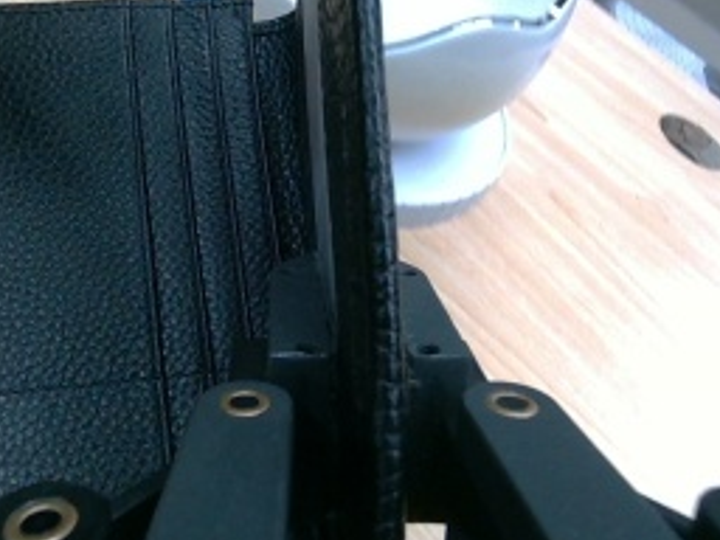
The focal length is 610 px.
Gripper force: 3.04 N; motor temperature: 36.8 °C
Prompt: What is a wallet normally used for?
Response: It is used for carrying cash and cards.

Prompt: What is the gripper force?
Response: The gripper force is 3.04 N.

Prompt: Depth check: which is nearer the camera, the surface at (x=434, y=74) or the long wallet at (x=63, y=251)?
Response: long wallet at (x=63, y=251)

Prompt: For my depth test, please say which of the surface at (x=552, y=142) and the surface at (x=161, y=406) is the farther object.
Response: surface at (x=552, y=142)

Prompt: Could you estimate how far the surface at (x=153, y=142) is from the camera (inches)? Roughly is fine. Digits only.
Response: 5

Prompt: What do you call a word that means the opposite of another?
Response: An antonym.

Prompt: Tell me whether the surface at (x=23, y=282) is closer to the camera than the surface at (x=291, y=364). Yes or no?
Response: No.

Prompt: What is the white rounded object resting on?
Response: The table.

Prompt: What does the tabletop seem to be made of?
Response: Light wood.

